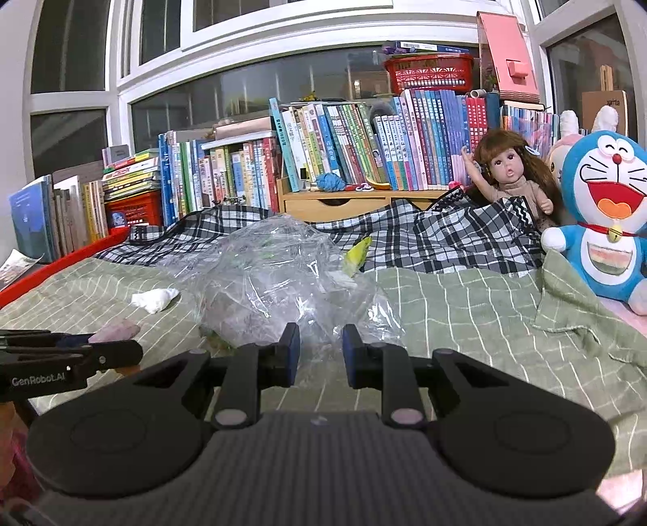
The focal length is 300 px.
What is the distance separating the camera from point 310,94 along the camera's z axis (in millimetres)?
866

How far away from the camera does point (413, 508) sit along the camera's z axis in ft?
0.105

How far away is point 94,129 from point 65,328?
93.6 cm

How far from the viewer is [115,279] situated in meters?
0.440

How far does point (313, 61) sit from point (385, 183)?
1.721ft

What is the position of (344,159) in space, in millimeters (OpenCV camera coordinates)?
(57, -237, 699)

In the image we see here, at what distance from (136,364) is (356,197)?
1.855 ft

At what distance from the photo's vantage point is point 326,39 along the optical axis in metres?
0.692

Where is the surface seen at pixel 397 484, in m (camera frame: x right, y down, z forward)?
(0.012, 0.037, 0.037)

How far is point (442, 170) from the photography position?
2.045ft

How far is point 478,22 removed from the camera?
496 millimetres

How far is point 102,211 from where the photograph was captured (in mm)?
743

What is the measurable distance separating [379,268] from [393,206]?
0.240 m

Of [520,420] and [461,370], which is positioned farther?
[461,370]

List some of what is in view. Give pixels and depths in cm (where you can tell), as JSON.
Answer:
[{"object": "doll", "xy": [509, 173], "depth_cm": 44.6}, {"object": "blue cat plush", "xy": [607, 211]}]

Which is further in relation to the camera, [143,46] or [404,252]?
[143,46]

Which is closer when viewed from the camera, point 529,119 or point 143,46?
point 529,119

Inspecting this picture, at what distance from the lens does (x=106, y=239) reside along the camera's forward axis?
66.9 cm
